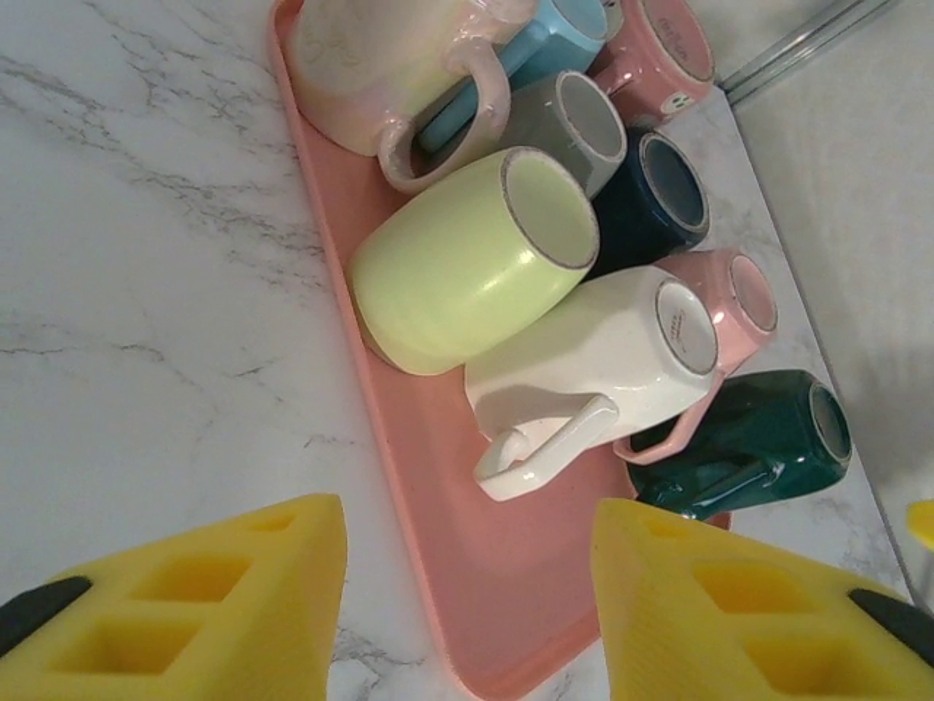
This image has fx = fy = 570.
**Question:** Scanning upward from the bottom edge of the image, which of the cream mug at <371, 62> or the green mug at <491, 247> do you hit first?
**Answer:** The green mug

**Question:** Turn this photo 90° to the right: does the cream mug at <371, 62> end up below or above the pink mug at <731, 285>?
**Answer:** Above

**Question:** Which side of the white mug at <620, 357>, left or right from the camera's view, is nearer to the cream mug at <371, 62> for a hand to reach in?
**Answer:** Left

**Question:** Rotating the picture 90 degrees counterclockwise, which would sit farther right, the white mug at <620, 357> or the cream mug at <371, 62>?
**Answer:** The white mug

**Question:** Pulling a string tight with the green mug at <491, 247> as the anchor and the pink mug at <731, 285> as the far end, which way does it stretch in the image, left or right?
**Answer:** Right

**Question:** For 'the gripper does not have the white mug at <620, 357> on its ___ side' to be inaccurate in the camera view, which word goes in the blank, left or right?
**Answer:** Right

